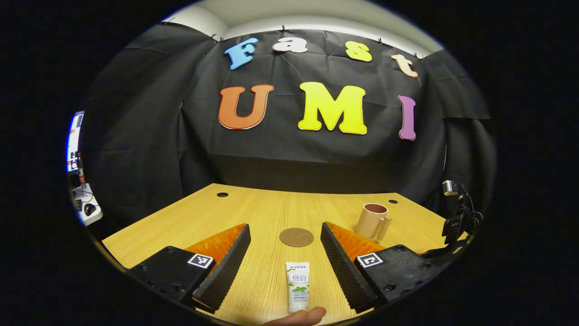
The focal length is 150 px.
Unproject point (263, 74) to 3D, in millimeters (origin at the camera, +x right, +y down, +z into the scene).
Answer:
(-119, -543, 615)

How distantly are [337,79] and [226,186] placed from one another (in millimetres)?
841

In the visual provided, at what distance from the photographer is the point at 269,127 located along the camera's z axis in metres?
0.639

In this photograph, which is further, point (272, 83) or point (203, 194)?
point (272, 83)

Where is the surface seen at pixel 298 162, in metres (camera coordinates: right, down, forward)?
(0.055, -0.019, 0.650)

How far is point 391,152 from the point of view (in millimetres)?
607

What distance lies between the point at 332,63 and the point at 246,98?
52.6 cm

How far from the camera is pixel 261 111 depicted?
63.3cm

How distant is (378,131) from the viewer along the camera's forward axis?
1.981 feet

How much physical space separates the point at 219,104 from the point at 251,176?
0.453m

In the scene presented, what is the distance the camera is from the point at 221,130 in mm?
637

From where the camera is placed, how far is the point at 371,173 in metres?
0.643

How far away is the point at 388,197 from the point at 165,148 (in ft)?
3.805

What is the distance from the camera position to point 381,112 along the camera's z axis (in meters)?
0.590

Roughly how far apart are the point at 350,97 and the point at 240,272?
835 mm

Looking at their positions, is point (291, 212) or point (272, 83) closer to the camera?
point (291, 212)

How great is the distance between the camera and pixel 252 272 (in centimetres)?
19.8

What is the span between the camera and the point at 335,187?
666 millimetres

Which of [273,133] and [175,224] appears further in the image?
[273,133]

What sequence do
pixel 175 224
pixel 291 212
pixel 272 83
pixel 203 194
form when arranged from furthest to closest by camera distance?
pixel 272 83 > pixel 203 194 > pixel 291 212 > pixel 175 224

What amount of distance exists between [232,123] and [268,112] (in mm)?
180

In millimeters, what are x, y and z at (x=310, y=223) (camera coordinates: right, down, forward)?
(74, 199, 402)

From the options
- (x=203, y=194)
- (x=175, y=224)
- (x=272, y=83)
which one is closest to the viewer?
(x=175, y=224)
